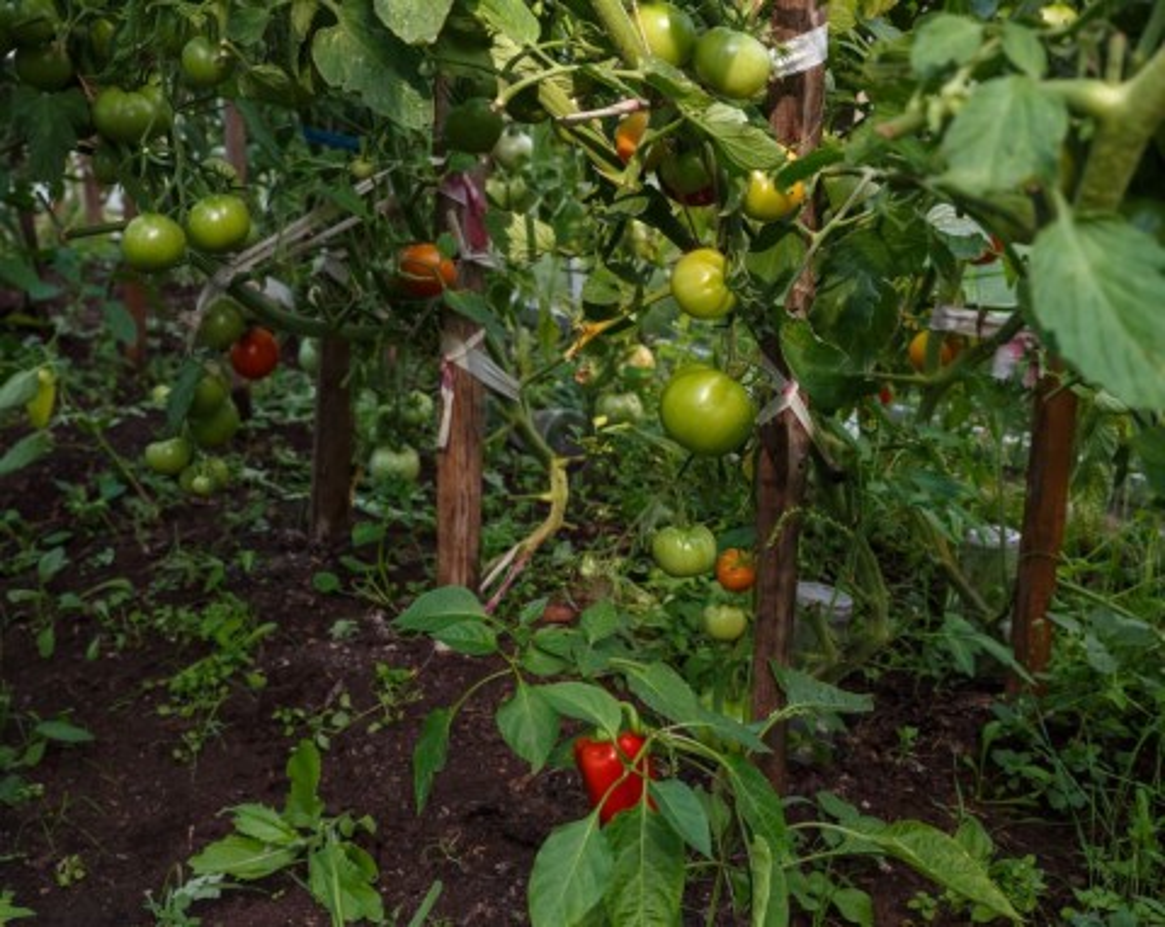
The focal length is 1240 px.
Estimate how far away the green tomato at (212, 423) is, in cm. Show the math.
Edges: (192, 440), (239, 414)
Actual span ~ 8.6 cm
Span in pixels = sqrt((239 - 192)**2 + (440 - 414)**2) = 54 px
Depth = focal length * actual span / span in pixels = 1240 * 8.6 / 54 = 197.5 cm
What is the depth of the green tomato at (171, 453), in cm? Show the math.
Edges: (143, 456), (192, 456)
Actual span ~ 8.2 cm
Span in pixels = 192 - 143 = 49 px
Depth = focal length * actual span / span in pixels = 1240 * 8.2 / 49 = 207.5 cm
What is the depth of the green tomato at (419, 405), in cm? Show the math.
Edges: (417, 389), (417, 426)
Actual span ~ 6.7 cm
Span in pixels = 426 - 389 = 37 px
Depth = focal length * actual span / span in pixels = 1240 * 6.7 / 37 = 224.5 cm
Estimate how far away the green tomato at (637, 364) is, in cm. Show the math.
Edges: (637, 344), (637, 389)
Actual span ~ 9.4 cm
Span in pixels = 389 - 344 = 45 px
Depth = focal length * actual span / span in pixels = 1240 * 9.4 / 45 = 259.0 cm
